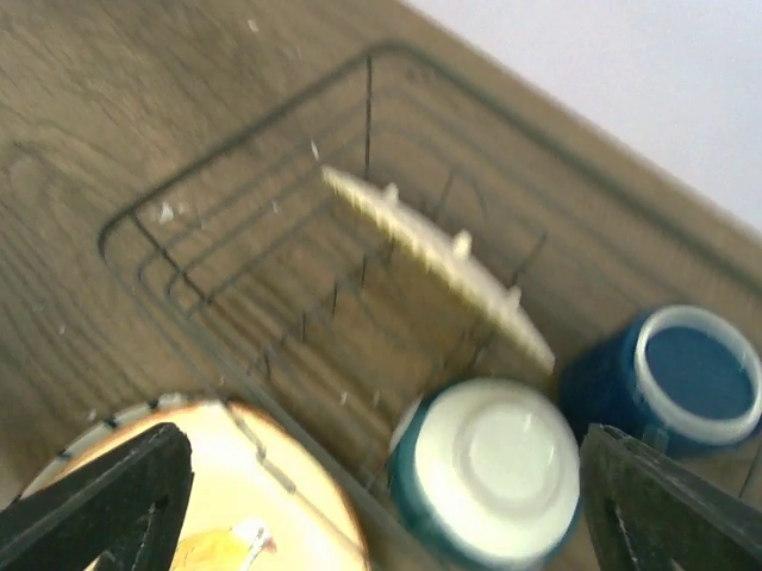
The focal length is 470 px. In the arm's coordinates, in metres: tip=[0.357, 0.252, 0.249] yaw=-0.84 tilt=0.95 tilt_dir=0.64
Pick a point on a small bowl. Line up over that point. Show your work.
Small bowl: pixel (485, 458)
Spot straight below the gripper: (340, 509)
Gap right in the picture ≈ 0.072 m
Gap up in the picture ≈ 0.023 m
Picture right, in the arm's axes = (cos(yaw), sin(yaw)) = (cos(-0.84), sin(-0.84)) = (0.667, -0.745)
Picture up, in the arm's axes = (-sin(yaw), cos(yaw)) = (0.745, 0.667)
Move = gap right × picture right + gap up × picture up = 0.072 × (0.667, -0.745) + 0.023 × (0.745, 0.667) = (0.065, -0.038) m
Goal = tip + move = (0.357, 0.252) + (0.065, -0.038) = (0.422, 0.214) m
Distance to move = √(0.065² + (-0.038)²) = 0.075 m
Lined up already (within 0.02 m)? 0.075 ≥ 0.02, so no
